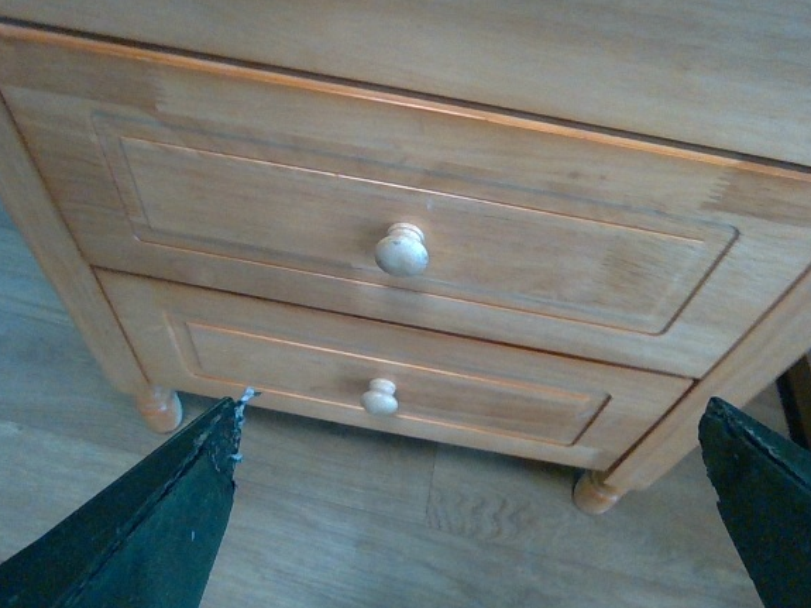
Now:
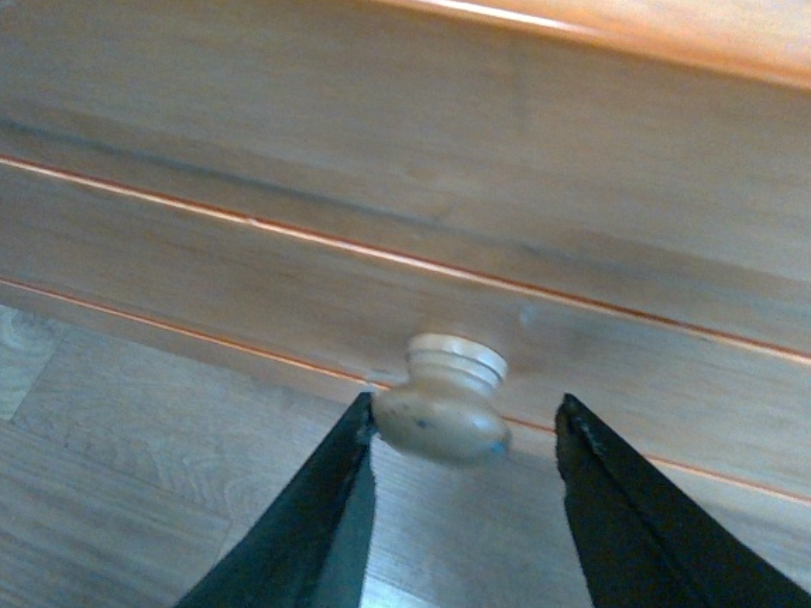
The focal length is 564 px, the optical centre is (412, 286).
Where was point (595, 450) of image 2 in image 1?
on the gripper
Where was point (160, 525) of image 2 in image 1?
out of view
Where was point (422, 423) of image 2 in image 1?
moved
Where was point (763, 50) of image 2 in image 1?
out of view
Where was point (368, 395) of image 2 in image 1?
on the gripper
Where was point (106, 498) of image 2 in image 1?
out of view
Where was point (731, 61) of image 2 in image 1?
out of view
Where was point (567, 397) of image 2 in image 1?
on the gripper
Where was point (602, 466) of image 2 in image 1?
on the gripper
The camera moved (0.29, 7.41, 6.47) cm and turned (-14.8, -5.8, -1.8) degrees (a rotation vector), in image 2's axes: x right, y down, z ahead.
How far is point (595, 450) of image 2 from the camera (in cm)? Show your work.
Same point in image 1: it moves with the camera, so can't triangulate
Estimated depth: about 8.0 cm
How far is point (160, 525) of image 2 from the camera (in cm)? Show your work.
Same point in image 1: out of view, so can't triangulate
Estimated depth: about 41.4 cm
